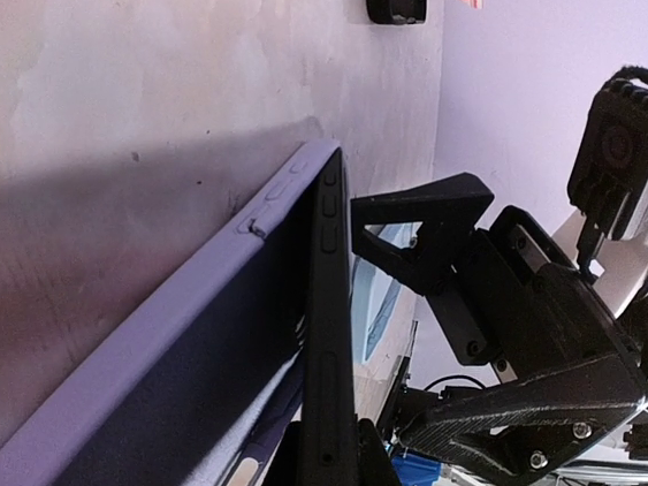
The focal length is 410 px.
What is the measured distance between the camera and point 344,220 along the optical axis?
10.3 centimetres

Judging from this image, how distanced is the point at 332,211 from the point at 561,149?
636 millimetres

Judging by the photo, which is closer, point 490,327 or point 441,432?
point 441,432

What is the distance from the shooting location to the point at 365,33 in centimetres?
18.3

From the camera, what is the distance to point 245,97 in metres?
0.097

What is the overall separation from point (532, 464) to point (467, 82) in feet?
2.056

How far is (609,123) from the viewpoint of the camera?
114 mm

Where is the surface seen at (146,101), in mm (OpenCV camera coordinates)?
(-32, -25, 66)

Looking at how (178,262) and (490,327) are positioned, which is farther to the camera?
(490,327)

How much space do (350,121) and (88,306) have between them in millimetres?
146

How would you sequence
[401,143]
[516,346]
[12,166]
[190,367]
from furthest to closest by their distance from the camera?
1. [401,143]
2. [516,346]
3. [190,367]
4. [12,166]

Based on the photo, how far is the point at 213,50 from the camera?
0.081 m

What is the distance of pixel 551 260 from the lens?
0.163 metres

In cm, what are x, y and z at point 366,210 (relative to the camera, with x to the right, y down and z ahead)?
(1.8, -1.4, 16.9)

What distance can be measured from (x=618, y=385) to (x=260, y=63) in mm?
145

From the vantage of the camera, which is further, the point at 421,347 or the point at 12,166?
the point at 421,347

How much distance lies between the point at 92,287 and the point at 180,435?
0.114 feet

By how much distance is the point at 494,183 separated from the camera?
2.076 ft

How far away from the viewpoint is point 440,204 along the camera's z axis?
176mm

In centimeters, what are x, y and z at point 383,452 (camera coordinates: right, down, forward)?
(1.2, 4.3, 7.6)

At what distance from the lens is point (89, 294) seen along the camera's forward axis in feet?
0.199

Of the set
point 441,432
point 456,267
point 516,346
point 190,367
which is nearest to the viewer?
point 190,367

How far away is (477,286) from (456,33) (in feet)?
1.891
